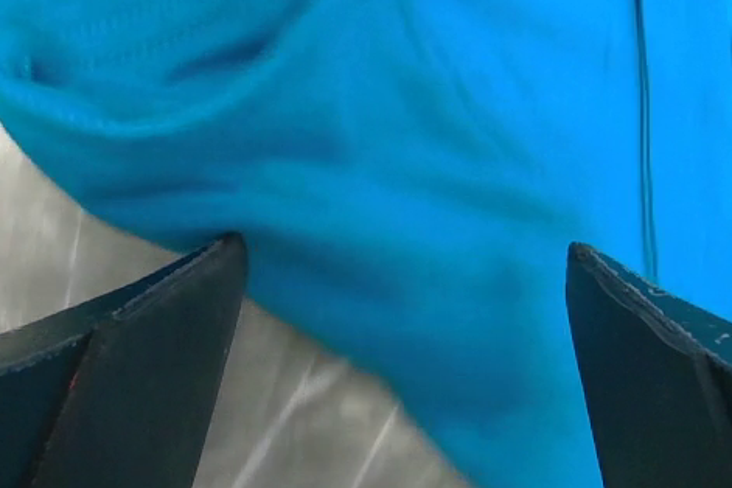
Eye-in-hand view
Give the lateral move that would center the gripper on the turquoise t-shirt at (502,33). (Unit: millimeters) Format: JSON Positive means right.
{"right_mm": 29}
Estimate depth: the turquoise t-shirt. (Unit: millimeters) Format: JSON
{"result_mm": 195}
